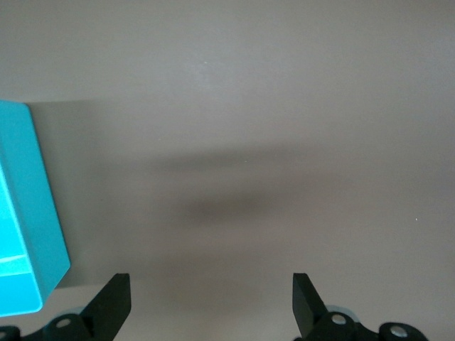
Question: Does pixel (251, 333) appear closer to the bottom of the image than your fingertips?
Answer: yes

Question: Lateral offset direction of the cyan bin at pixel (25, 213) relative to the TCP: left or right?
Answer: left

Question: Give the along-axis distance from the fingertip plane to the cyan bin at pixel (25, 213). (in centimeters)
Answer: approx. 23.8 cm

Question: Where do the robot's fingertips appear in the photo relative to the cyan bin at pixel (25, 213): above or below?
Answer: below

